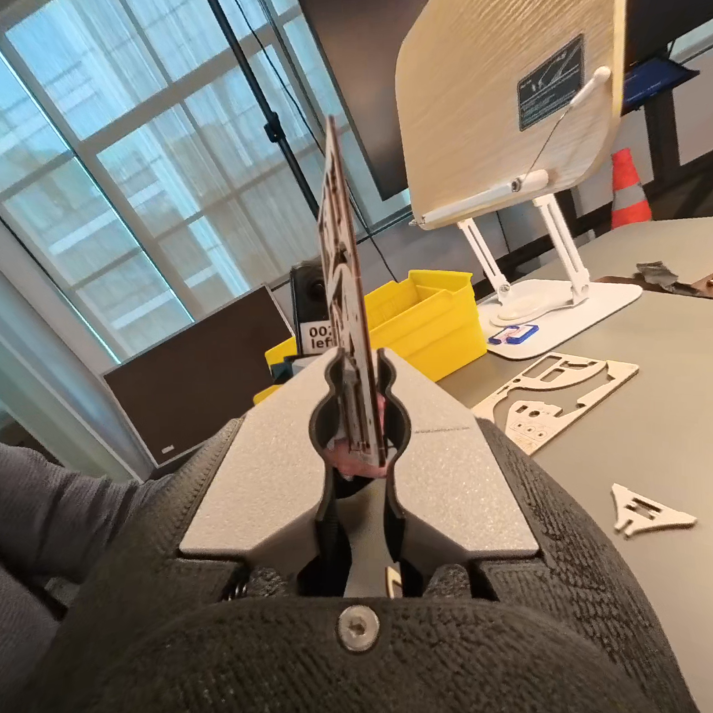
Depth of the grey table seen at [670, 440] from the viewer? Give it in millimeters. I'd say 220 millimeters.
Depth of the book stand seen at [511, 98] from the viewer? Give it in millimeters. I'd say 354 millimeters.
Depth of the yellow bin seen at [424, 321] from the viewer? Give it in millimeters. I'd say 405 millimeters.
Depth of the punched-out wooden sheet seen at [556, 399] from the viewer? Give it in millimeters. I'd say 306 millimeters.
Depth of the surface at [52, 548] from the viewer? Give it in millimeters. I'd say 324 millimeters.
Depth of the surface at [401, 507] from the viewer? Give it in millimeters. I'd say 69 millimeters.
